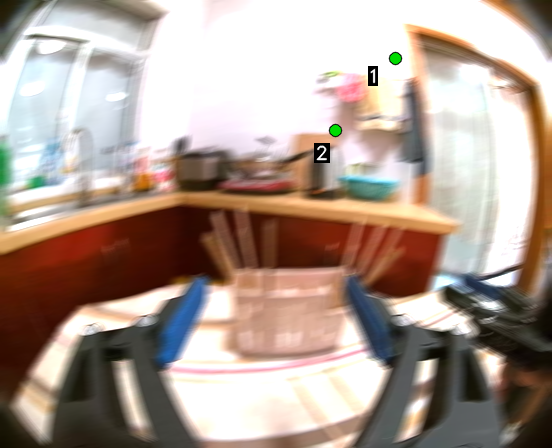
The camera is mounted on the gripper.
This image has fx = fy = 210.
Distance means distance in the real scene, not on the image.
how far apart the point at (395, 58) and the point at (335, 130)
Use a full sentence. The vector from the point at (395, 58) to the point at (335, 130) has a length of 0.689m.
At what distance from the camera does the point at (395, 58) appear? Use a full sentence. The distance between the lens and the point at (395, 58) is 0.881m.
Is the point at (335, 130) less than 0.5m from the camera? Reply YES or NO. NO
